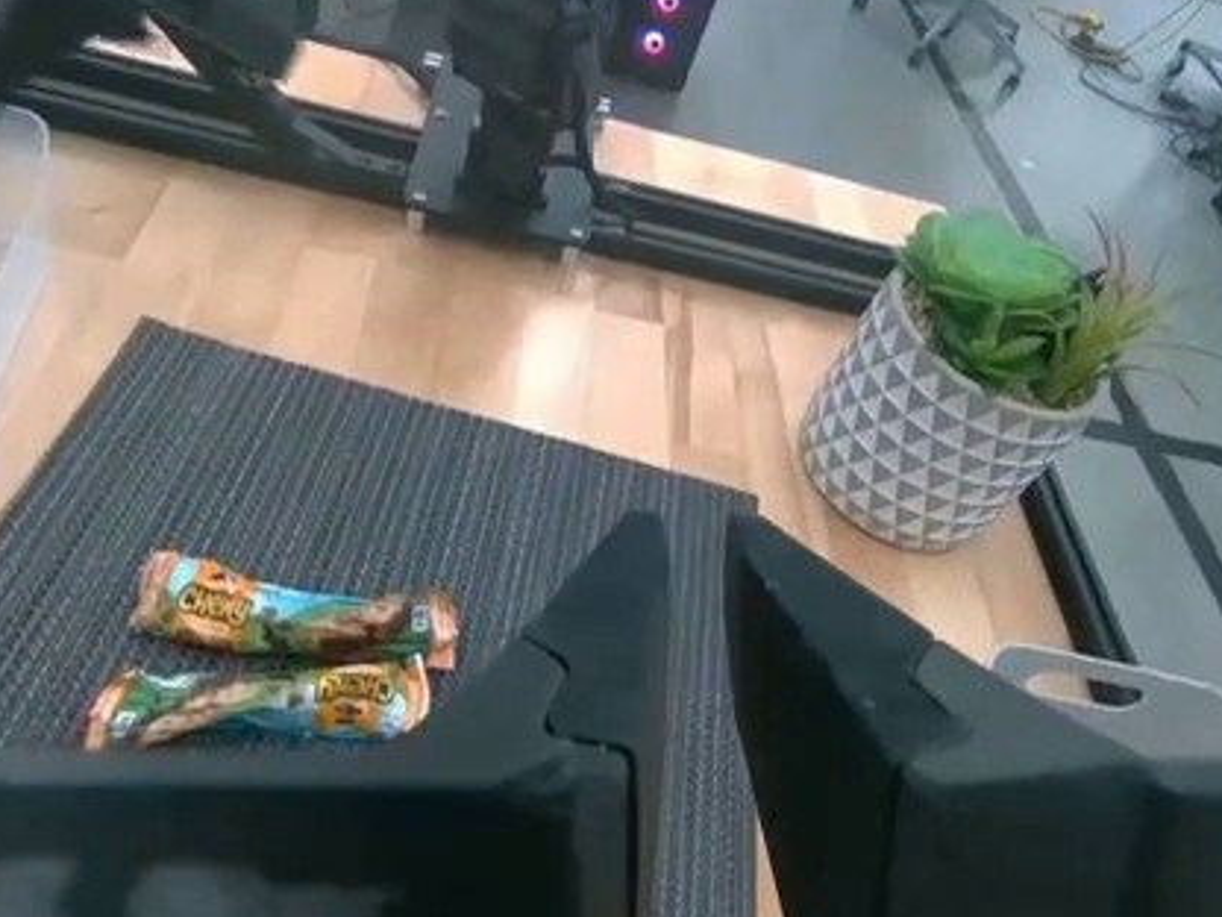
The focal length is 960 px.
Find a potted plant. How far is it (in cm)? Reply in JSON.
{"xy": [982, 357], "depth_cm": 48.2}
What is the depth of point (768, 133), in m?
2.81
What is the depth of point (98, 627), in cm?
40.2
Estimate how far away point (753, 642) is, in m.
0.09
